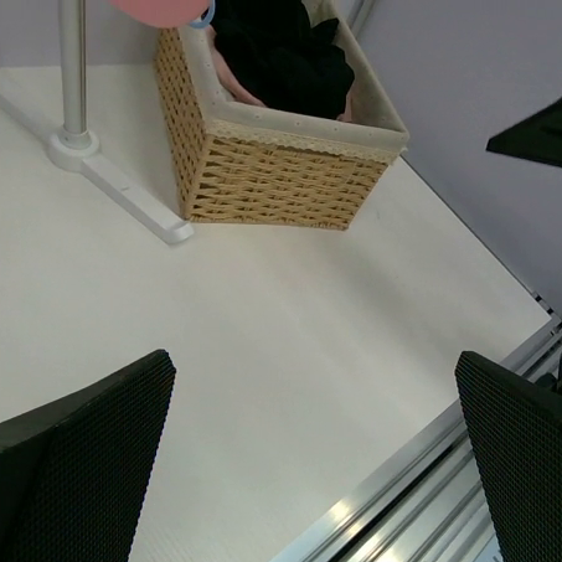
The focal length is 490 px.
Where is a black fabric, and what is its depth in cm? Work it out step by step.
Location: (287, 61)
Endpoints: (216, 41), (349, 66)
Span in the image = √((349 - 216)² + (66 - 41)²) = 135 px
Physical span ≈ 17.0 cm
Depth = focal length × physical span / span in the image = 490 × 17.0 / 135 = 61.7 cm
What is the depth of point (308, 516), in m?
0.462
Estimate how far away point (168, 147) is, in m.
0.680
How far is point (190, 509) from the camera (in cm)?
42.4
